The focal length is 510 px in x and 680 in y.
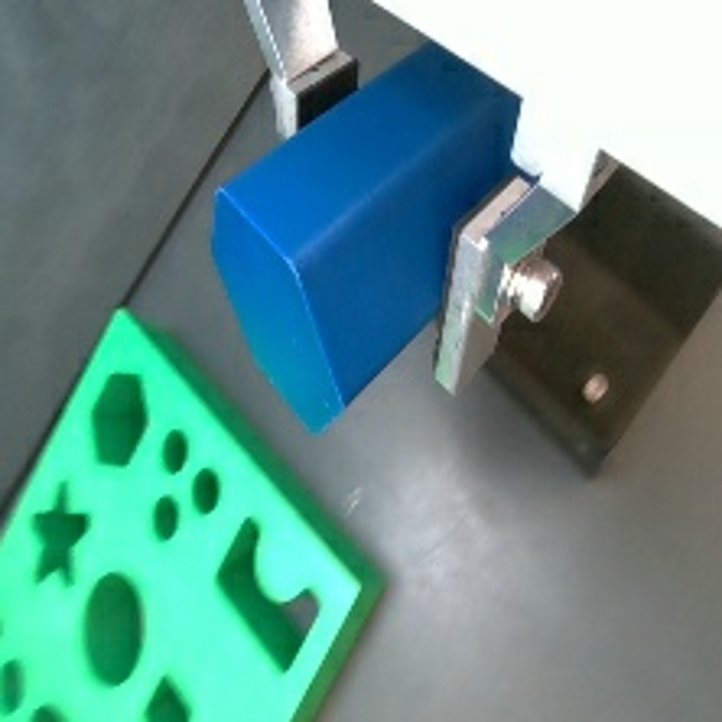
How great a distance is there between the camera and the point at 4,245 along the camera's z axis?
382 millimetres

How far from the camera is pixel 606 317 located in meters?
0.291

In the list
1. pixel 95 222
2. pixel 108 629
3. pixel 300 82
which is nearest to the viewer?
pixel 300 82

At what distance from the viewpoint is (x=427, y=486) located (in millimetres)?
315

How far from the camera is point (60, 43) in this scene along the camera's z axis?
1.193 ft

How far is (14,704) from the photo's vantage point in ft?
1.114

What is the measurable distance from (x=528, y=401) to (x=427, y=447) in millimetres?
67

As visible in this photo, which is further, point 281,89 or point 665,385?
point 665,385

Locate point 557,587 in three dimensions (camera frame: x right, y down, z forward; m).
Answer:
(0.110, 0.095, 0.280)

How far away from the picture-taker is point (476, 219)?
114 millimetres

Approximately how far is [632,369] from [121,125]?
1.226 ft

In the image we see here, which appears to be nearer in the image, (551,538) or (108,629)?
(551,538)

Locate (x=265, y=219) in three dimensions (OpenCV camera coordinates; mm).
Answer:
(-21, -23, 110)

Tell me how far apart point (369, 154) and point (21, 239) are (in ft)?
1.223

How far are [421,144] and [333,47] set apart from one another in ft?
0.160

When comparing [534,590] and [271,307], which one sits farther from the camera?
[534,590]

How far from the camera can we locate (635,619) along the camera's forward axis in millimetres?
265

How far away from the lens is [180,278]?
0.409 m

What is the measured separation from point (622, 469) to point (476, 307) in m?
0.208

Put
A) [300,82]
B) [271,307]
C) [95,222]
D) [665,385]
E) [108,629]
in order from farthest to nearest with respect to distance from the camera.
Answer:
[95,222], [108,629], [665,385], [300,82], [271,307]

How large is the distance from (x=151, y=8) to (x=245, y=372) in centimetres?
21.1

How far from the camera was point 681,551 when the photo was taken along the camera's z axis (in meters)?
0.264

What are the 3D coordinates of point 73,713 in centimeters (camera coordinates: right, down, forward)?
(-18.3, 16.9, 31.3)
